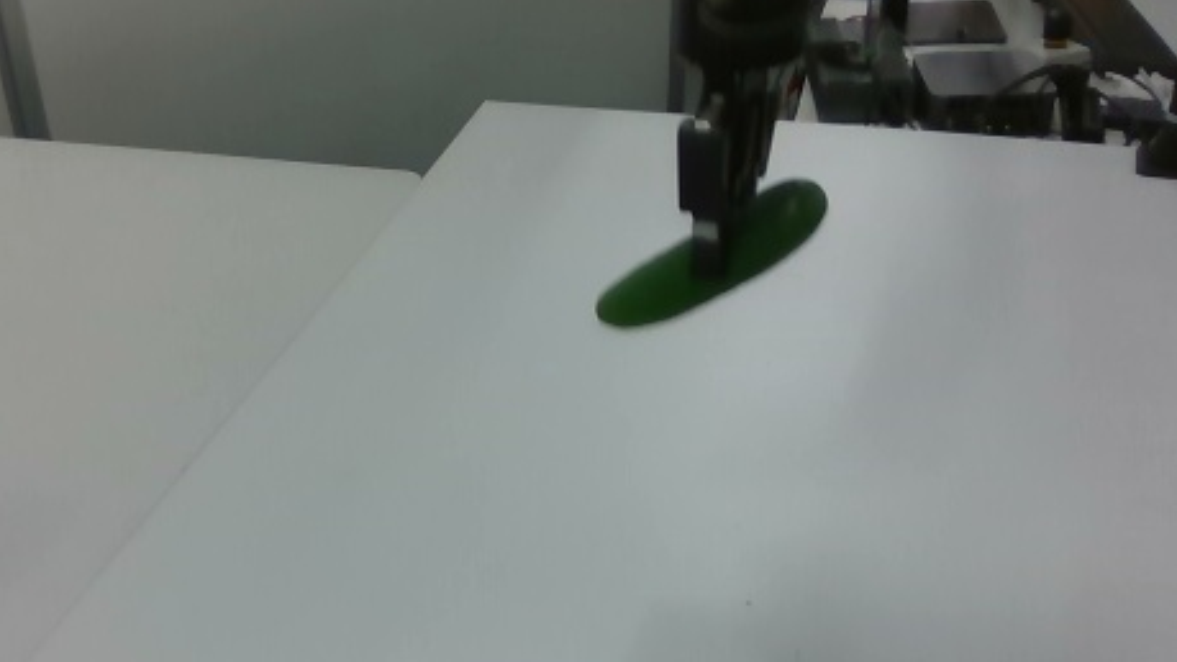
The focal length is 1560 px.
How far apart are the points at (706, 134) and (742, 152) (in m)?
0.046
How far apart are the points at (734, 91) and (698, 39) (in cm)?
3.7
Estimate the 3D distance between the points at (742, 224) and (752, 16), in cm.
14.8
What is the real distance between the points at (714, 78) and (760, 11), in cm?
4.5
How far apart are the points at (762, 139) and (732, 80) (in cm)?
6.8
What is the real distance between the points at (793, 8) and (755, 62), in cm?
3.6
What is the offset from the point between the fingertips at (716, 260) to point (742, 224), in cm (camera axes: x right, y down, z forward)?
1.7, -2.4, 0.4
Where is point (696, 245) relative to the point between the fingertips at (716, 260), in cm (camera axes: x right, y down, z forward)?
-1.9, -0.4, -3.3
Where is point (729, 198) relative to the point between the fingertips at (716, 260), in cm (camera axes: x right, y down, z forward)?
-0.3, -2.8, -5.2
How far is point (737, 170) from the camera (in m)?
0.942
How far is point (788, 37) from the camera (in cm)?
90.5
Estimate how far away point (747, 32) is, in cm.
89.8
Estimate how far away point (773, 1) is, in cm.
89.1
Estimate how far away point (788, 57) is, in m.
0.912
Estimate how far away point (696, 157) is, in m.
0.922
